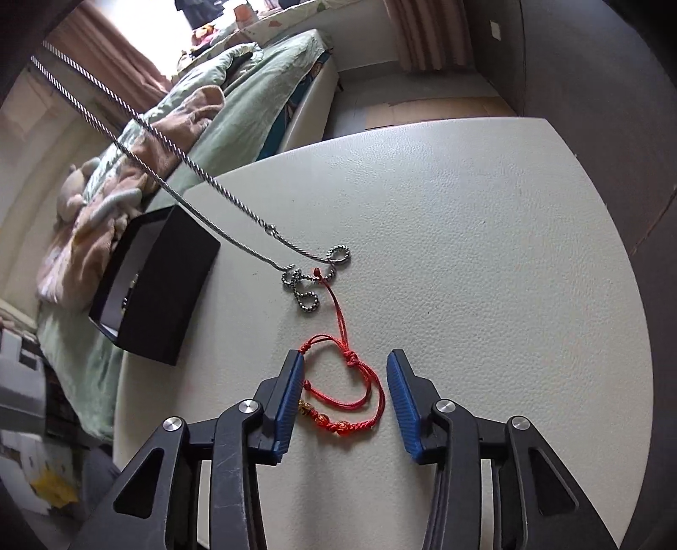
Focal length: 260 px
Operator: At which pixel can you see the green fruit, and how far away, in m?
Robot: I don't see any green fruit in this image.
Operator: Depth comparison between the spot at column 162, row 118 and the spot at column 180, row 174: which is farther?
Robot: the spot at column 162, row 118
Operator: Tell me the distance between the camera and the spot at column 388, row 102. Round it.
Robot: 1.01 m
Operator: At which pixel can you see the table, and how far away, in m?
Robot: column 487, row 254, 0.13 m
